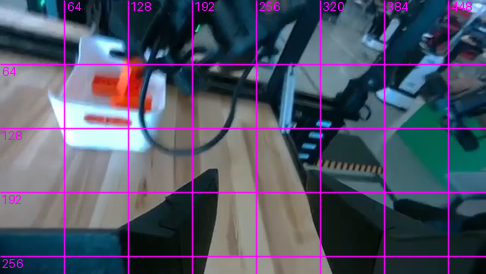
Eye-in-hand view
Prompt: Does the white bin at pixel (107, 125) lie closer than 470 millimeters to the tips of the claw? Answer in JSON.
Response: {"answer": true}

